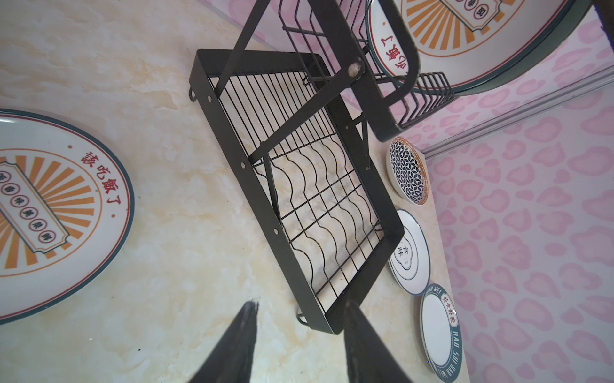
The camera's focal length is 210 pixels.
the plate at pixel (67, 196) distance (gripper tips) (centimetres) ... 27.2
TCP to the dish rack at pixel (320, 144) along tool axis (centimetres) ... 40.7
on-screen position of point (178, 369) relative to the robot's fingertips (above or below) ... below
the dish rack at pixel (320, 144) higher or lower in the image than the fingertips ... higher
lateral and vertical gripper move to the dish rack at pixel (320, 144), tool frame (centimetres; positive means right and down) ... [4.7, 4.0]
